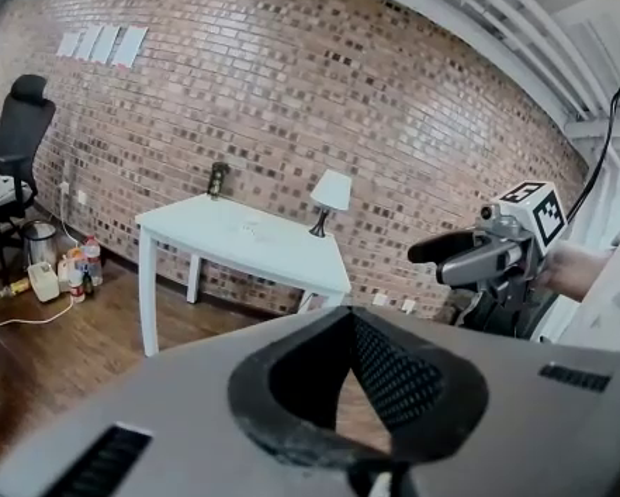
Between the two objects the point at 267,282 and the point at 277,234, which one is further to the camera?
the point at 267,282

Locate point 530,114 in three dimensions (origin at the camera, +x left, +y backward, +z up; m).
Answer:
(-1.836, -0.965, 1.061)

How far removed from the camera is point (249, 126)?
1.102 meters

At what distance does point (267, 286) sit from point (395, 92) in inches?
60.83

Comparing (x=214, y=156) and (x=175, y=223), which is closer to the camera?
(x=175, y=223)

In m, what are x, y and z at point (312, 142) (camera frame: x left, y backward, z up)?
(-0.003, -1.143, 0.612)

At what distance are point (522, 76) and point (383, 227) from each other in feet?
5.788

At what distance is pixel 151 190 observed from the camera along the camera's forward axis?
4.122 feet

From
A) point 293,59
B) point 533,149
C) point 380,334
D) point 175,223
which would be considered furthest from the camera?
point 533,149

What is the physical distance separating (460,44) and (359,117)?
984mm

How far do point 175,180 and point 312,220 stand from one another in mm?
921

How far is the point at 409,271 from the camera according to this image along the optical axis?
151.6 cm

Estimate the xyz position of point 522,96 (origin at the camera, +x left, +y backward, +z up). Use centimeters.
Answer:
(-169.9, -90.9, 117.9)

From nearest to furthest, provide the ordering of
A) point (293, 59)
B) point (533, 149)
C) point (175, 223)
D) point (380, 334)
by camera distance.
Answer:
point (380, 334)
point (175, 223)
point (293, 59)
point (533, 149)

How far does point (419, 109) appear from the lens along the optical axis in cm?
103.8

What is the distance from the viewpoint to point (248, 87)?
1010mm

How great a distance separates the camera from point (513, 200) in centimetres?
17.8

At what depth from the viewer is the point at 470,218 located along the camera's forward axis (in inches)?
53.11

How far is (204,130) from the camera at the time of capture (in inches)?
43.63

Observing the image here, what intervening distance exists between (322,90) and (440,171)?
944mm

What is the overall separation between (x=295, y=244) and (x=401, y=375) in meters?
0.971

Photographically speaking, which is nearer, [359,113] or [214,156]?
[359,113]

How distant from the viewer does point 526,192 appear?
6.55 inches
